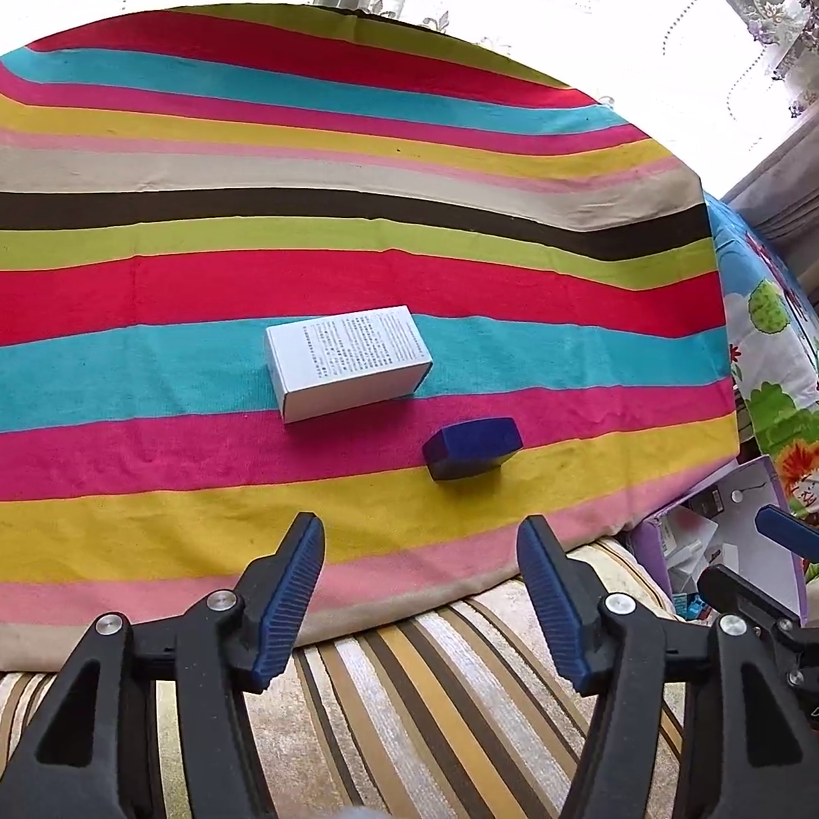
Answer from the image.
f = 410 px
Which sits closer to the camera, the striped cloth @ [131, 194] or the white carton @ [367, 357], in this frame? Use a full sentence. For the striped cloth @ [131, 194] versus the white carton @ [367, 357], closer to the camera is the white carton.
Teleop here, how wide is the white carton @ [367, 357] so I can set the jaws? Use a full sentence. For the white carton @ [367, 357], the width is 2.0 inches.
